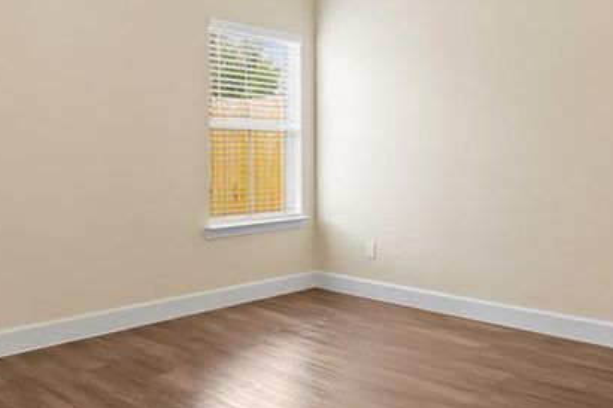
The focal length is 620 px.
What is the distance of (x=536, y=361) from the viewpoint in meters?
3.24

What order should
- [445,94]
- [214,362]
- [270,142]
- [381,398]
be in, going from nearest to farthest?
[381,398], [214,362], [445,94], [270,142]

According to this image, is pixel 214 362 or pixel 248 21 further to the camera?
pixel 248 21

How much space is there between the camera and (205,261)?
4454 millimetres

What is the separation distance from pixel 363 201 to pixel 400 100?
84 cm

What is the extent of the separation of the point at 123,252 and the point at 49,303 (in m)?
0.50

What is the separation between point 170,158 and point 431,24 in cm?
200

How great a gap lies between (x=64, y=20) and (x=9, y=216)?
45.5 inches

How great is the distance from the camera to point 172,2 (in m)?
4.16

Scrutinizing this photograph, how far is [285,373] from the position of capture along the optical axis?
319 centimetres

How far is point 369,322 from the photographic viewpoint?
161 inches

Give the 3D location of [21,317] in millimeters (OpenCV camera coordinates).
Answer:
(-1536, 610, 3679)

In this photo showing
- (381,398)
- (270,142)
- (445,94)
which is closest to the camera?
(381,398)

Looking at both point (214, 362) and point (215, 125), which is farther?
point (215, 125)

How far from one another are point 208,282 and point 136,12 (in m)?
1.86

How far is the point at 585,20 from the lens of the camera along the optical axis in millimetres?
3405

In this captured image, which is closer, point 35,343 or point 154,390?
point 154,390

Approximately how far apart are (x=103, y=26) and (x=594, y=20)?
2912 mm

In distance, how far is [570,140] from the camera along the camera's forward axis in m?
3.51

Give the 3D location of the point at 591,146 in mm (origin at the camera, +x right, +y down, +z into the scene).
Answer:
(1652, -333, 3429)

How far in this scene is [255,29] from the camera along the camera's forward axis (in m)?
4.62

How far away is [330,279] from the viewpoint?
508 centimetres

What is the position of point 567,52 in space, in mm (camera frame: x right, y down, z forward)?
(1554, -900, 3499)
